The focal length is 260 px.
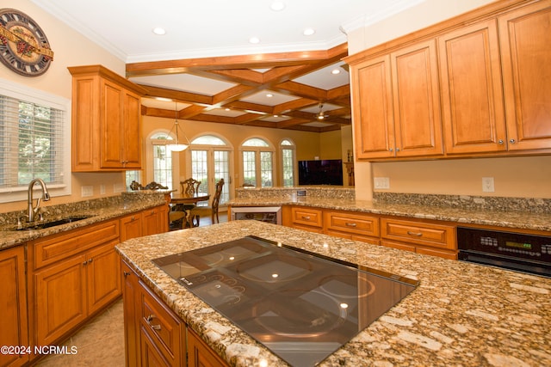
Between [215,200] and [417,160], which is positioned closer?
[417,160]

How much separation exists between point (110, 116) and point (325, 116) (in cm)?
541

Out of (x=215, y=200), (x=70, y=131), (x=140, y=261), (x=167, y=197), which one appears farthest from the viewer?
(x=215, y=200)

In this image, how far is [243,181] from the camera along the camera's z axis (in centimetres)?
838

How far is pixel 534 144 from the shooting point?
1.81 metres

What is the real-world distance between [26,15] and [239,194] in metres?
2.75

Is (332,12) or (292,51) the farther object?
(292,51)

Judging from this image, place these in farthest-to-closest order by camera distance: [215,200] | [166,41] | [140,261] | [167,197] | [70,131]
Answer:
[215,200] → [167,197] → [166,41] → [70,131] → [140,261]

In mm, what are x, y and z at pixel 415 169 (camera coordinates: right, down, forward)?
(1417, -140, 2660)

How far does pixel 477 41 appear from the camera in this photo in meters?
2.03

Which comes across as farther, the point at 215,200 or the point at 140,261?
the point at 215,200

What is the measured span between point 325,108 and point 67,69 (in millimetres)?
5474

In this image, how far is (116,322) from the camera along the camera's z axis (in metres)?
2.31

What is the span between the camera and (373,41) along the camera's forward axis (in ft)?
9.37

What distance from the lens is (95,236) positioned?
2.29m

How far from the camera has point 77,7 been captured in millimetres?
2539

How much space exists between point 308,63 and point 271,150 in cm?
558

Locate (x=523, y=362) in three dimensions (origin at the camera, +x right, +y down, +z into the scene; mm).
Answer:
(445, 321, 471)

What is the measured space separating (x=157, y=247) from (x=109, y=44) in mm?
3134

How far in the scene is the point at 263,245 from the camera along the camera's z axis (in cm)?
135

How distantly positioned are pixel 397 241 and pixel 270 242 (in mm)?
1343

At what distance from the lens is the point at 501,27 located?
192cm

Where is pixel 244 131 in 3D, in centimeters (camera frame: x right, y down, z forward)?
(-99, -163, 830)
